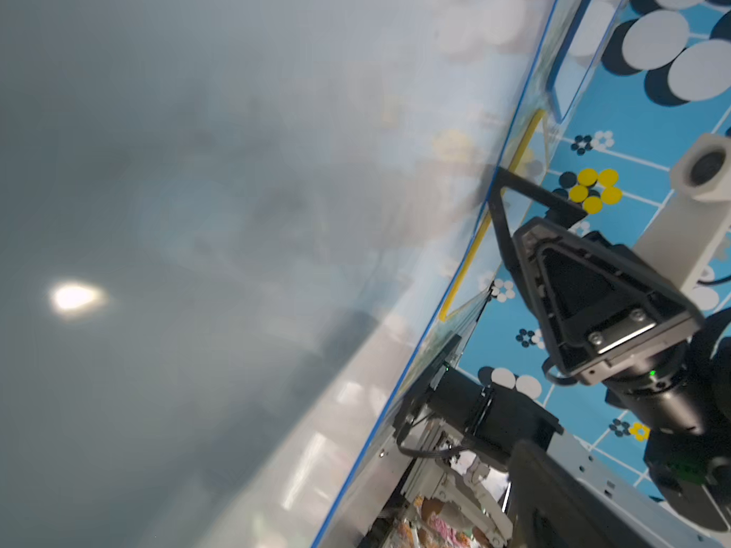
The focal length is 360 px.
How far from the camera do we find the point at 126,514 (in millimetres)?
75

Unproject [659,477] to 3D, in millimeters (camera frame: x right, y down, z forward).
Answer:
(204, 135, 283)

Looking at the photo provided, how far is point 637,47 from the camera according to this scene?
0.613 metres

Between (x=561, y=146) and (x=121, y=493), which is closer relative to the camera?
(x=121, y=493)

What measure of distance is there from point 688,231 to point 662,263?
0.068 feet

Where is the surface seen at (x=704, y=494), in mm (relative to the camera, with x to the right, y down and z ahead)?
(217, 134, 263)

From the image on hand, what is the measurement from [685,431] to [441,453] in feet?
0.867

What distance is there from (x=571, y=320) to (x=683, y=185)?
0.109 metres

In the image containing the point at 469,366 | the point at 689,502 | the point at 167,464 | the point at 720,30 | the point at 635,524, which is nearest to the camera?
the point at 167,464

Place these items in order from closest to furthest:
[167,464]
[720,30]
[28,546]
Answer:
[28,546], [167,464], [720,30]

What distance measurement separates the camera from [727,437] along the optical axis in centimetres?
25.3

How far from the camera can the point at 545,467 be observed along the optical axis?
88mm

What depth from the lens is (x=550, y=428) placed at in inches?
18.48

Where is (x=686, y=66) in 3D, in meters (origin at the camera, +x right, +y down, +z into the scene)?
(0.480, -0.296, 0.592)

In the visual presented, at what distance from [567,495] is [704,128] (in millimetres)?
739

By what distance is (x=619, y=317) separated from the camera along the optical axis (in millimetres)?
204

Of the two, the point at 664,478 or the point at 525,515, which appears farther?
the point at 664,478

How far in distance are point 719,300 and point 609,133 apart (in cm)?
30.0

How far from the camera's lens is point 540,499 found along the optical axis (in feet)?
0.290

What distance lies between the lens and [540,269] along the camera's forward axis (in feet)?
0.716

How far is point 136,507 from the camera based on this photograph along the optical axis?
0.079 m

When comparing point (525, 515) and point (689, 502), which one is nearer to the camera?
point (525, 515)
